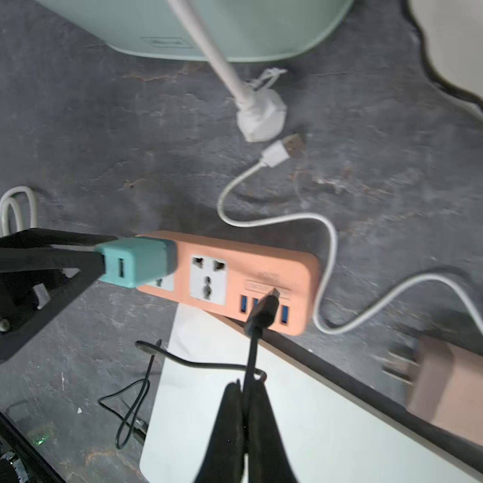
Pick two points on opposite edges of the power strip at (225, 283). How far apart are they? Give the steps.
Physical span: about 5.3 cm
Edge pixels: (220, 314), (233, 241)
Span in the image = sqrt((233 - 220)^2 + (314 - 241)^2) = 74 px
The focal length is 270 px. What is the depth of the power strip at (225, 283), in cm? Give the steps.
Depth = focal length * physical span / span in the image = 270 * 5.3 / 74 = 19.3 cm
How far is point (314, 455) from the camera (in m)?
0.206
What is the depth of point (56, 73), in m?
0.306
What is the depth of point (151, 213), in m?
0.268
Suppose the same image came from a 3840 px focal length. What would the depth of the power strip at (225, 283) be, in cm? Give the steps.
Depth = focal length * physical span / span in the image = 3840 * 5.3 / 74 = 275.0 cm
